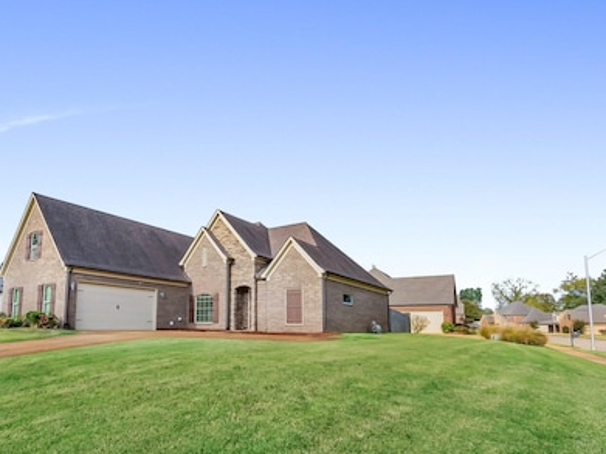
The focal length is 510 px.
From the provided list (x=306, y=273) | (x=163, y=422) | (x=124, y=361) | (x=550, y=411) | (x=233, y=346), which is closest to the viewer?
(x=163, y=422)

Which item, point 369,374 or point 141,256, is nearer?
point 369,374

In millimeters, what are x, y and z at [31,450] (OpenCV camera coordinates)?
(-3214, 2662, 5643)

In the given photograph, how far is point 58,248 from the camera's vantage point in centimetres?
2591

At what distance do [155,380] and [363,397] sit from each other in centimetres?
375

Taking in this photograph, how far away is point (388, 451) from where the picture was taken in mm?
6286

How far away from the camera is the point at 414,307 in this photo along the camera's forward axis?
60.4 metres

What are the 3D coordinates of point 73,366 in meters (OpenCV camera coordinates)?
(-5.16, 3.16, 10.80)

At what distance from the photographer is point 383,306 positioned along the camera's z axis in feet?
123

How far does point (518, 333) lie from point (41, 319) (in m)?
26.3

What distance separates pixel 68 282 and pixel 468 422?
75.3 ft

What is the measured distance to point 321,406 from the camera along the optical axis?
788 cm

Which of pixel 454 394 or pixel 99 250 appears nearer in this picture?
pixel 454 394

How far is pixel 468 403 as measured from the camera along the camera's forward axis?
918cm

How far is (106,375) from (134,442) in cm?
404

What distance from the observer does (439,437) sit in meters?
7.03

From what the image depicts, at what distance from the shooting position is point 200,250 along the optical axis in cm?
3307

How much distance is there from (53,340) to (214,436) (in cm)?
1448

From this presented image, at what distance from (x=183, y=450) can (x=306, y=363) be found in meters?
6.03

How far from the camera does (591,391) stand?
1220 centimetres

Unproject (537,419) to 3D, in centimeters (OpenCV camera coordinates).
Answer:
(363, 304, 859)

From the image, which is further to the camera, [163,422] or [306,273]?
[306,273]

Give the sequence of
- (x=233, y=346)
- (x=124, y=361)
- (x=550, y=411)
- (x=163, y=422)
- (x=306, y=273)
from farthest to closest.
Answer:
(x=306, y=273) > (x=233, y=346) > (x=124, y=361) > (x=550, y=411) > (x=163, y=422)
